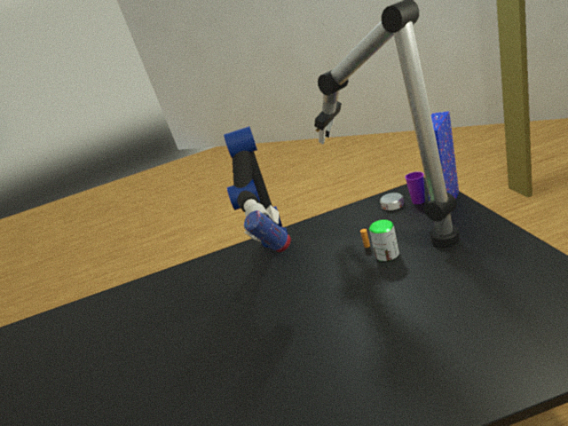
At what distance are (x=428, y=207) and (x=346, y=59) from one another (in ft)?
1.624

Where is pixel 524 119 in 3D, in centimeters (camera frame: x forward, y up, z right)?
(233.5, 51.3, 131.4)

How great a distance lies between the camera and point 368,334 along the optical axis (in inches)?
42.37

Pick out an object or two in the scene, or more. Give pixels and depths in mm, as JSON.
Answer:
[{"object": "cup", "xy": [416, 186], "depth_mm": 1545}, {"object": "jar", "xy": [266, 231], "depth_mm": 1182}, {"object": "can", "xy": [391, 201], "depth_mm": 1584}]

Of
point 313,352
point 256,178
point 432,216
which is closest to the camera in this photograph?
point 313,352

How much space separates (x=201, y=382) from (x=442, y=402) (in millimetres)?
582

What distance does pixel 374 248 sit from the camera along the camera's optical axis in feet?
4.356

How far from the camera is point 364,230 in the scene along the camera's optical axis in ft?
4.623

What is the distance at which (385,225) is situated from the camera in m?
1.299

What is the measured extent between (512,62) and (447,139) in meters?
1.205

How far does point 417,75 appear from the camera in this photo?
44.01 inches

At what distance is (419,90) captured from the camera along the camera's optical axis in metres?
1.132

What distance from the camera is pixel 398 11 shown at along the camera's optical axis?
1.042 meters

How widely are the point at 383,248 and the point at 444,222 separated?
0.638 feet

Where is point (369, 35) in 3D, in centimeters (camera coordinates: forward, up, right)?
(114.7, 47.8, 23.0)

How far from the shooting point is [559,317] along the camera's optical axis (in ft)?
3.138

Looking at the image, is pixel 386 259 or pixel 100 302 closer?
pixel 386 259

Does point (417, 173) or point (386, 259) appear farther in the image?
point (417, 173)
